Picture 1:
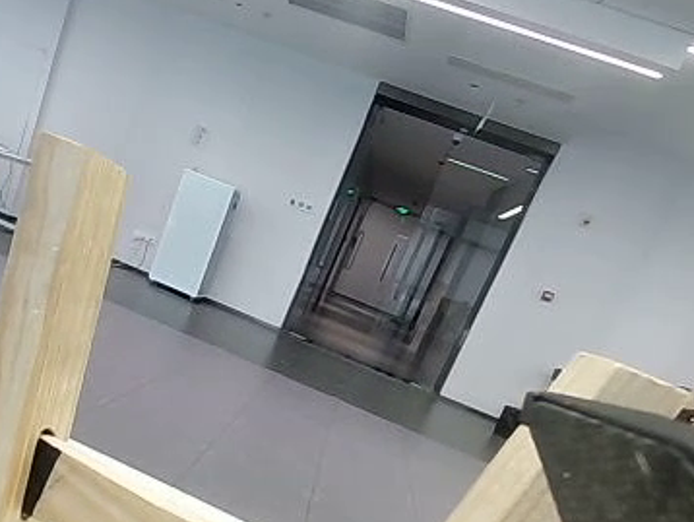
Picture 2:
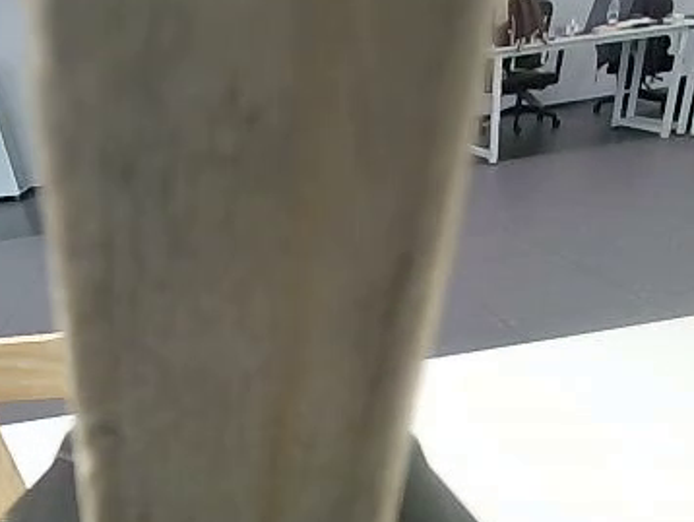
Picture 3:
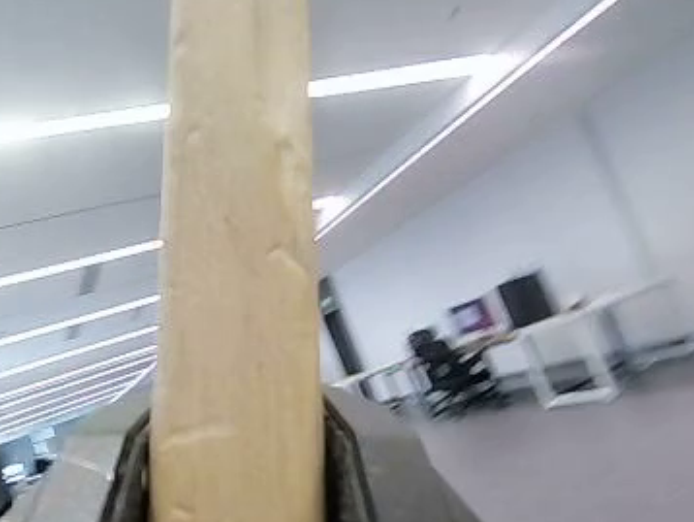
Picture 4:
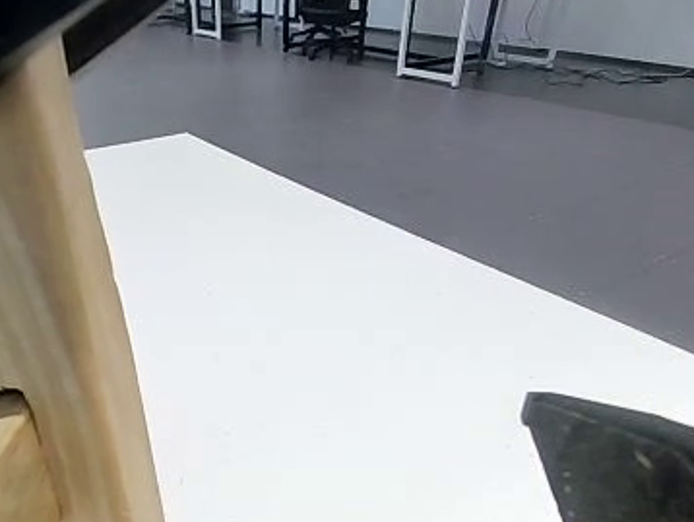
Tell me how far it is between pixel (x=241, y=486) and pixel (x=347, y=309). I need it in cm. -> I'd say 16.4 centimeters.
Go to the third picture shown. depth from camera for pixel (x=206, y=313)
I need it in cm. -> Depth: 7.2 centimeters.
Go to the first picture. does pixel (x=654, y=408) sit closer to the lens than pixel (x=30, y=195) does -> yes
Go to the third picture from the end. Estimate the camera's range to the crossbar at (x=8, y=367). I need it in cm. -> Approximately 18.2 centimeters.
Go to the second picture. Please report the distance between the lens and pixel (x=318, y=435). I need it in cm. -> About 5.4 centimeters.
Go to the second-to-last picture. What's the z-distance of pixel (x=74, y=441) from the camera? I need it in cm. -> 6.4 centimeters or so.
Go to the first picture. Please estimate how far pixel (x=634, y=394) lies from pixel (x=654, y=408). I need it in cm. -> Around 0.6 centimeters.
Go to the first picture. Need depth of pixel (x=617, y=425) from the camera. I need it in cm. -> Depth: 7.6 centimeters.
